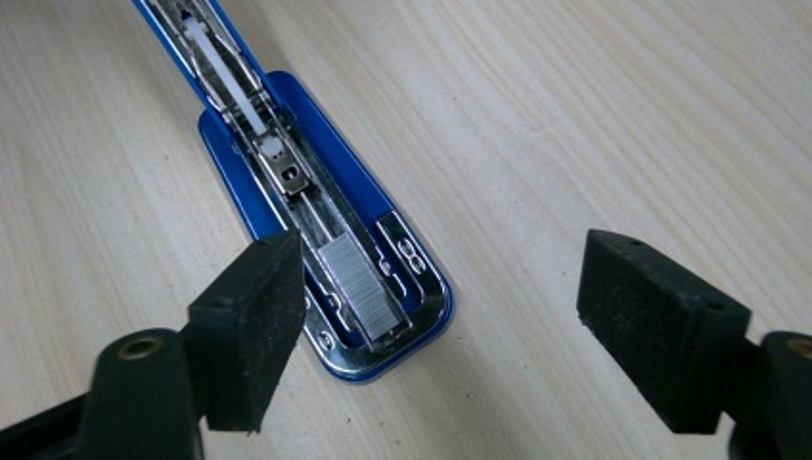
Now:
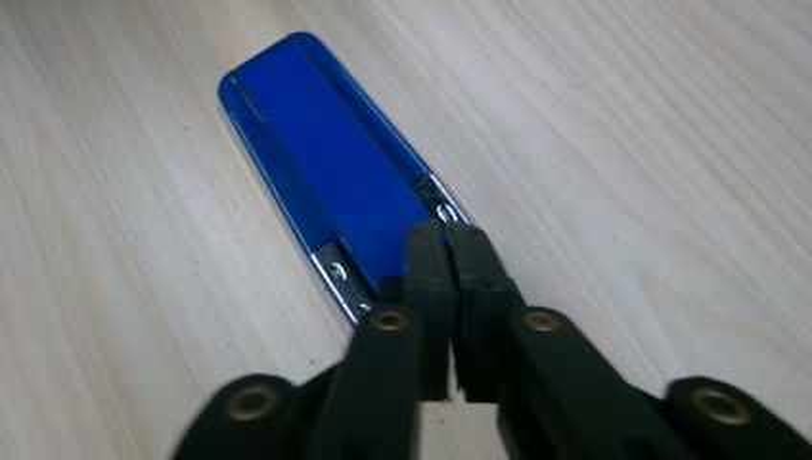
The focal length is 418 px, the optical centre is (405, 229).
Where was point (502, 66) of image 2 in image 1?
[466, 107]
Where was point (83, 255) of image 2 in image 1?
[61, 277]
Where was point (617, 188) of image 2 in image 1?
[568, 225]
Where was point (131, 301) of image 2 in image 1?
[106, 322]
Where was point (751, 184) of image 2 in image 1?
[690, 225]
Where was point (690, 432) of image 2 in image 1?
on the gripper
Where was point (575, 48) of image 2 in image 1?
[534, 93]
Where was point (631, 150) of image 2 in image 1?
[582, 190]
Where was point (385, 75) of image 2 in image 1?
[357, 113]
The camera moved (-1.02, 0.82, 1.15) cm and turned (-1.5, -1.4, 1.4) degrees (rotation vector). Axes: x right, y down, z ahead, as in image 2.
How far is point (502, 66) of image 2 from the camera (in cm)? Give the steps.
In image 1: (466, 107)
Lens distortion: small
With the camera's turn undone = (466, 107) rotated by (1.5, 1.4, -1.4) degrees = (474, 93)
Parallax in x = 474 - 502 = -28 px
Pixels from centre = 474 - 405 = 69 px
Depth = (focal length * move right - pixels from centre * move ahead) / parallax = (418 * (-1.02) - 69 * 1.15) / (-28) = (-426.36 - 79.35) / (-28) = -505.71 / (-28) = 18.1 cm
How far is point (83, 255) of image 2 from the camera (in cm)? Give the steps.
In image 1: (61, 277)
Lens distortion: small
With the camera's turn undone = (61, 277) rotated by (1.5, 1.4, -1.4) degrees = (80, 273)
Parallax in y = 273 - 255 = 18 px
Pixels from centre = 273 - 229 = 44 px
Depth = (focal length * move down - pixels from centre * move ahead) / parallax = (418 * 0.82 - 44 * 1.15) / 18 = (342.76 - 50.6) / 18 = 292.16 / 18 = 16.2 cm
